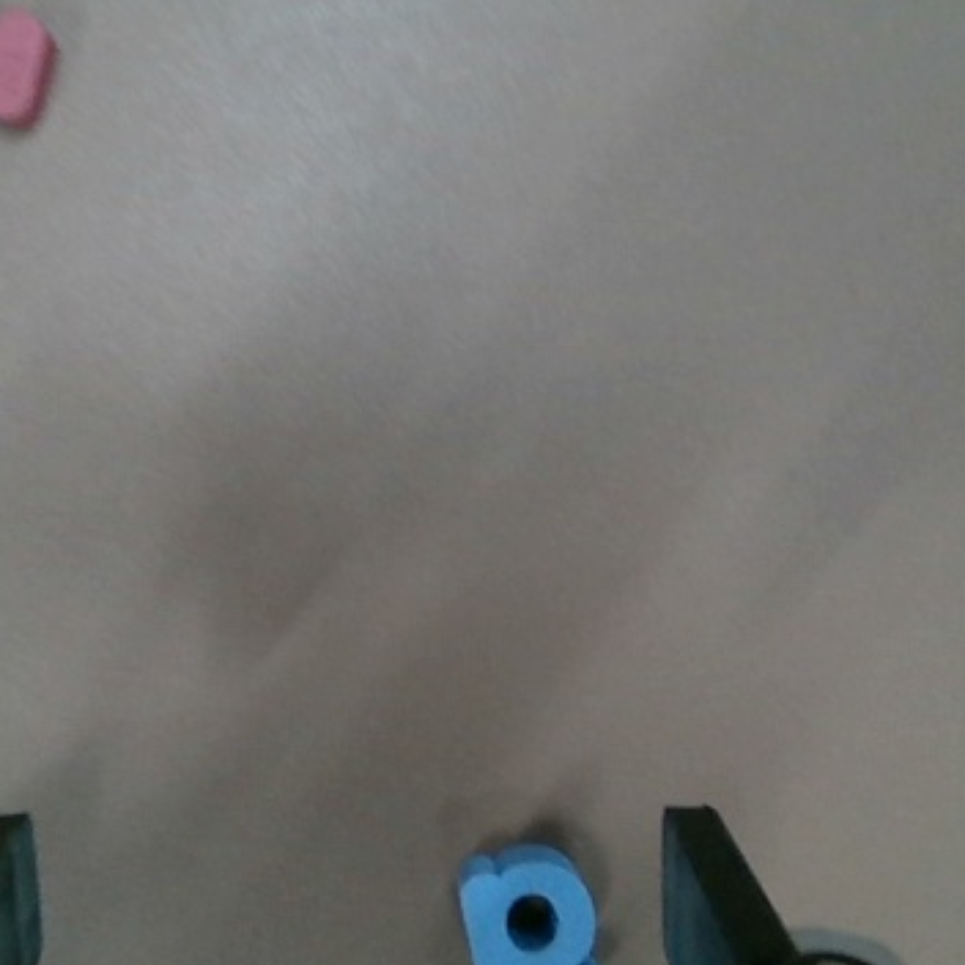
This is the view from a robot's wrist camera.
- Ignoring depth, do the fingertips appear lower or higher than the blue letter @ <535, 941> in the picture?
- higher
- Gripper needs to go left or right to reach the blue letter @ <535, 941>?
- right
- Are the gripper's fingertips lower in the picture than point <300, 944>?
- no
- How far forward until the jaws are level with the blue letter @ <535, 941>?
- 1.0 in
